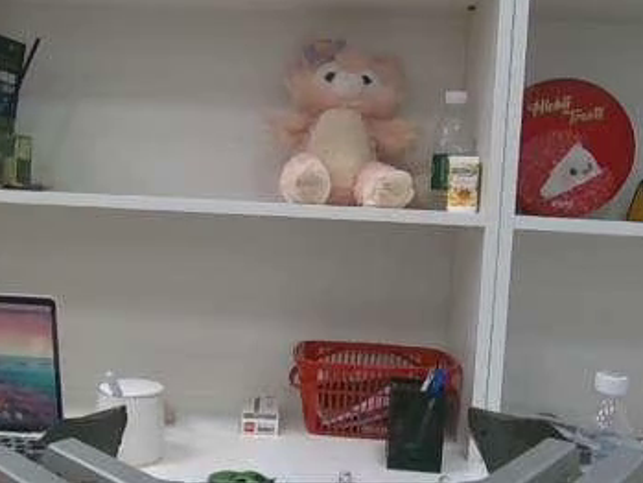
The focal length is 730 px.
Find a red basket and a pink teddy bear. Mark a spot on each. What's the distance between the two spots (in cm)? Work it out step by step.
Red basket: pixel (343, 378), depth ≈ 105.5 cm
Pink teddy bear: pixel (343, 129), depth ≈ 109.2 cm
Difference in the image plane ≈ 36.9 cm
Depth difference = 109.2 - 105.5 = 3.7 cm
Distance = sqrt(difference in the image plane^2 + depth difference^2) = sqrt(36.9^2 + 3.7^2) = 37.1 cm
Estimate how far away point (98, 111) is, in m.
1.239
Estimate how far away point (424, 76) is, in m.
1.189
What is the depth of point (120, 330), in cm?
126.0
